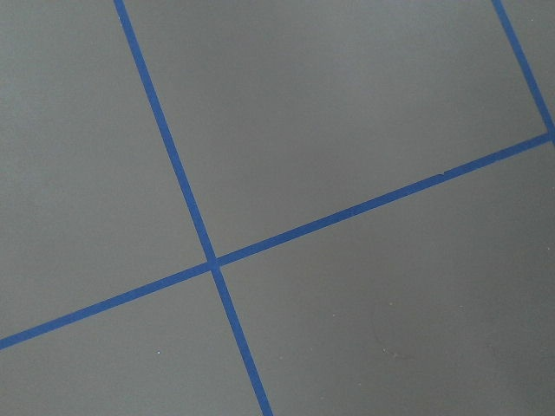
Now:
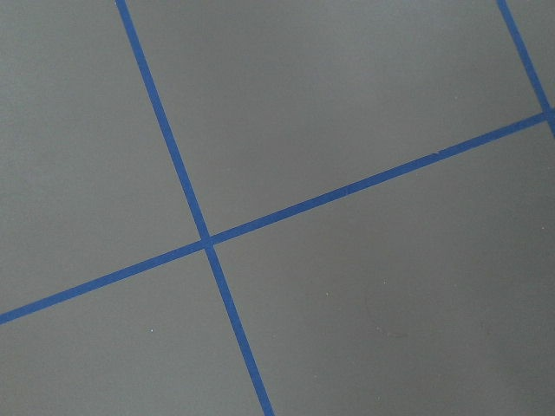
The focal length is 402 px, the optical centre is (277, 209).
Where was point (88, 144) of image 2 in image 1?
[94, 165]
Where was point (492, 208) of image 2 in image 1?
[498, 229]
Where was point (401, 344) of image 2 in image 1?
[408, 365]
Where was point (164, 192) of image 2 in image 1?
[170, 214]
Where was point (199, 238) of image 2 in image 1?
[205, 260]
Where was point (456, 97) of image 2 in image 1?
[461, 118]
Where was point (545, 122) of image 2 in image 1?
[550, 142]
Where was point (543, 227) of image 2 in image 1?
[549, 247]
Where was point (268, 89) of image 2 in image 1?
[274, 110]
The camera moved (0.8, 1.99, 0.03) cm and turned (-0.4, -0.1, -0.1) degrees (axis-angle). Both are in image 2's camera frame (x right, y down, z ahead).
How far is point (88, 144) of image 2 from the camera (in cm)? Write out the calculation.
In image 1: (94, 165)
Lens distortion: small
Corrected for the turn = (94, 165) rotated by (0.4, 0.1, 0.1) degrees = (95, 162)
Shift in y = 162 - 144 = 18 px
Pixels from centre = 162 - 209 = -47 px
Depth = (focal length * move down - pixels from centre * move ahead) / shift = (402 * 1.99 - (-47) * 0.03) / 18 = (799.98 - (-1.41)) / 18 = 801.39 / 18 = 44.5 cm
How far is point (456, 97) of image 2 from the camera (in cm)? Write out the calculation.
In image 1: (461, 118)
Lens distortion: small
Corrected for the turn = (461, 118) rotated by (0.4, 0.1, 0.1) degrees = (462, 115)
Shift in y = 115 - 97 = 18 px
Pixels from centre = 115 - 209 = -94 px
Depth = (focal length * move down - pixels from centre * move ahead) / shift = (402 * 1.99 - (-94) * 0.03) / 18 = (799.98 - (-2.82)) / 18 = 802.8 / 18 = 44.6 cm
